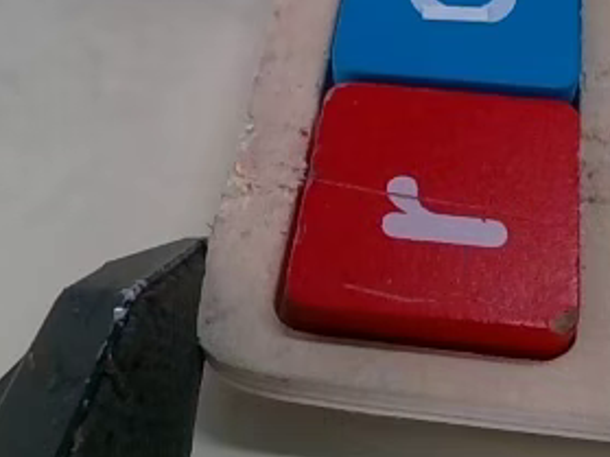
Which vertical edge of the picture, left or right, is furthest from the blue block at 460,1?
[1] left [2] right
1
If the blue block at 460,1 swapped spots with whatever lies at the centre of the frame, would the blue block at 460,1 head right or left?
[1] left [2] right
1
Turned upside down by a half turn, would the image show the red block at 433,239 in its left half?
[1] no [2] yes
2
